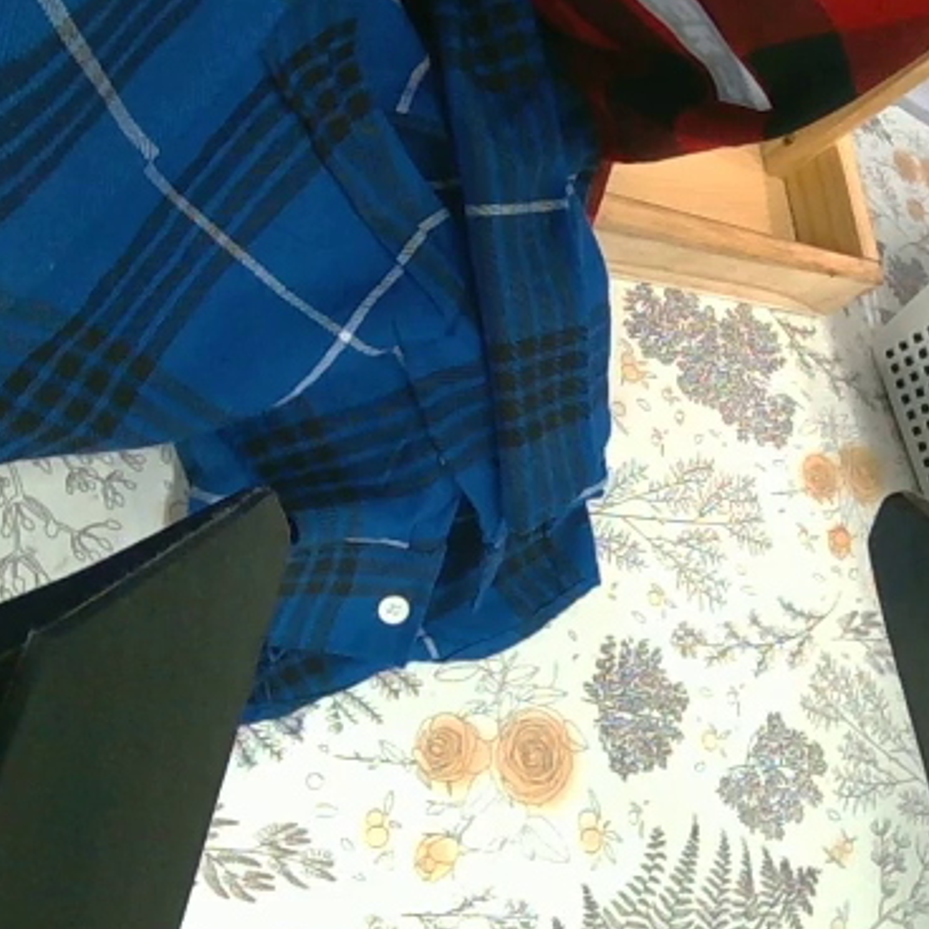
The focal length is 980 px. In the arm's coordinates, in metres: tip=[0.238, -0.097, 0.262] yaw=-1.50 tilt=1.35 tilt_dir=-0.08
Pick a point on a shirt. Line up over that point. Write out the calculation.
Shirt: at (198, 150)
Going straight down, the gripper lands at: (170, 688)
Error right in the picture ≈ -0.047 m, ignoring height (the point only appears right of the landing spot because of the viewpoint)
Error up in the picture ≈ 0.121 m
Picture right, in the arm's axes = (cos(yaw), sin(yaw)) = (cos(-1.50), sin(-1.50)) = (0.071, -0.997)
Picture up, in the arm's axes = (-sin(yaw), cos(yaw)) = (0.997, 0.071)
Move = error right × picture right + error up × picture up = -0.047 × (0.071, -0.997) + 0.121 × (0.997, 0.071) = (0.117, 0.055) m
Goal = tip + move = (0.238, -0.097) + (0.117, 0.055) = (0.355, -0.042) m
Length of the move = √(0.117² + 0.055²) = 0.129 m
Lined up already (within 0.02 m)? 0.129 ≥ 0.02, so no
